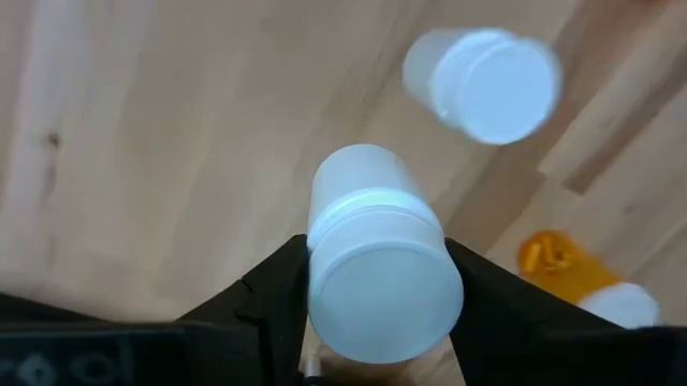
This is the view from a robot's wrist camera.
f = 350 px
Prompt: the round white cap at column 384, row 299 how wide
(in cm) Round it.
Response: 3 centimetres

